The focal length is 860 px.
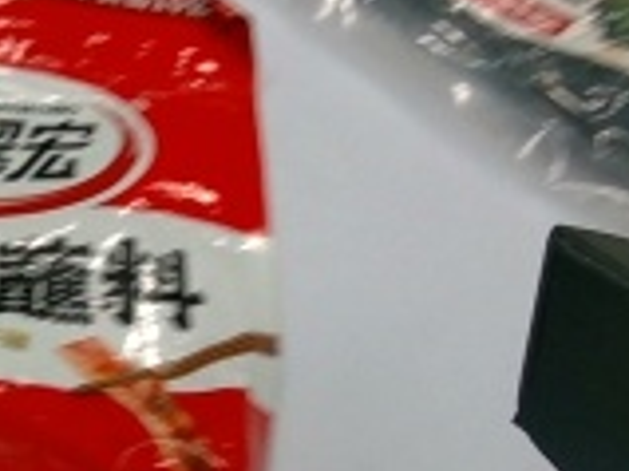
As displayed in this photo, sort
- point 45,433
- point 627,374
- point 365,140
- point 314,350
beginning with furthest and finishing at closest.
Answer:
point 365,140 → point 314,350 → point 45,433 → point 627,374

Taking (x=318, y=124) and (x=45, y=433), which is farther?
(x=318, y=124)

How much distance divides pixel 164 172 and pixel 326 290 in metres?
0.058

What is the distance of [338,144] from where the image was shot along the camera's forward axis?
0.287m

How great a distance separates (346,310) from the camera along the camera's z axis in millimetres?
241

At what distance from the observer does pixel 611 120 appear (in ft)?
0.958

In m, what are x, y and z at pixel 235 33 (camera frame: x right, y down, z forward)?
(-0.027, -0.067, 0.292)

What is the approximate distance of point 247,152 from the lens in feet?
0.882

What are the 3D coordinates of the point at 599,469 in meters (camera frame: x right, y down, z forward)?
(0.030, 0.025, 0.097)

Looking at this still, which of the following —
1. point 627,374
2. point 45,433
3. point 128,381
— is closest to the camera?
point 627,374

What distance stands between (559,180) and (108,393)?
0.169 m

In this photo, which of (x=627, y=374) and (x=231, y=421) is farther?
(x=231, y=421)

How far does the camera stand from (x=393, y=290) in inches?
9.83

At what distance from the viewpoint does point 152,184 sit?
24.5cm

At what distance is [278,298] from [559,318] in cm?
14.1

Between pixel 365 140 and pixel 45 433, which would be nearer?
pixel 45 433

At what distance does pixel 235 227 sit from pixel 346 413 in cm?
6.2

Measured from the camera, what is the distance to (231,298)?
0.226m

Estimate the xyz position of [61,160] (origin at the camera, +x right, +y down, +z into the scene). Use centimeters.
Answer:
(-7.4, -2.2, 24.5)

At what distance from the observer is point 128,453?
178 mm

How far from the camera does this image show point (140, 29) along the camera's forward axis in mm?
284

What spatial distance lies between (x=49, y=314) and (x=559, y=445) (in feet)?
0.457

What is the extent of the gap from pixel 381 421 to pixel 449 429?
0.68 inches
